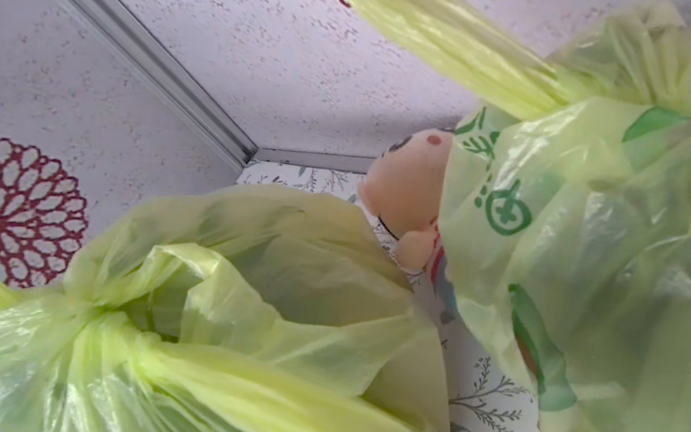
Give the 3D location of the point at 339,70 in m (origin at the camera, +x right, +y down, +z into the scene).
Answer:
(-0.002, -0.141, 0.494)

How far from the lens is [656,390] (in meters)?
0.126

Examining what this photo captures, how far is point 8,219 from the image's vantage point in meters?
0.595

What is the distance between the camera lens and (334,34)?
45.3cm

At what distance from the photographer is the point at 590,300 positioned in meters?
0.134

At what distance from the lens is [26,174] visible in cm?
60.1

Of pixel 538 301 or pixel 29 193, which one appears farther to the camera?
pixel 29 193

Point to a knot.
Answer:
(107, 313)

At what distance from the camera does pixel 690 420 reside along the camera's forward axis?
0.409ft

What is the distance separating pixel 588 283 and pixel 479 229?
47 millimetres

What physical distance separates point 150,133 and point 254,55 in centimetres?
21.4

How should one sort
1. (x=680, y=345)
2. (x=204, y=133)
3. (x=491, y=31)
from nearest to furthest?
(x=680, y=345), (x=491, y=31), (x=204, y=133)

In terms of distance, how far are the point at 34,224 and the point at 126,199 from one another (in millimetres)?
98

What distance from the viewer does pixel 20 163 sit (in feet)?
1.955

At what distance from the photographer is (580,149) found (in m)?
0.133

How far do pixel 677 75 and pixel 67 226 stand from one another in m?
0.661

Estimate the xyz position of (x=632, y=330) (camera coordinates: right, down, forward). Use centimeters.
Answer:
(8.4, 3.1, 12.6)

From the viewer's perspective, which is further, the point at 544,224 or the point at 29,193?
the point at 29,193
